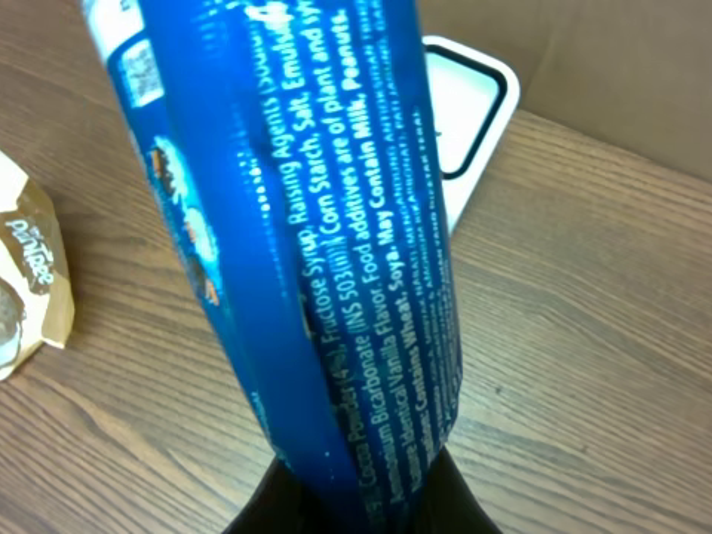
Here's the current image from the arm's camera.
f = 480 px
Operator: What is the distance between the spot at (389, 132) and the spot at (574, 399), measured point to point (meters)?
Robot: Straight line: 0.335 m.
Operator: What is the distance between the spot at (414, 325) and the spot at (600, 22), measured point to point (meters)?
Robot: Straight line: 0.363 m.
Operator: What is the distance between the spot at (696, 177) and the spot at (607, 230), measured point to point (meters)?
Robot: Straight line: 0.098 m.
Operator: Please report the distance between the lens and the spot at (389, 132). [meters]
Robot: 0.054 m from the camera.
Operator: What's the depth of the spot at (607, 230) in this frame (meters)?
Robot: 0.380 m from the camera.
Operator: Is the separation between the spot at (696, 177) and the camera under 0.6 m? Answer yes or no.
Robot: yes
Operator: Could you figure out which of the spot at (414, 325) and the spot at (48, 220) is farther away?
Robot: The spot at (48, 220) is the more distant one.
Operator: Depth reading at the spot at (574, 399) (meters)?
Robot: Its depth is about 0.334 m.
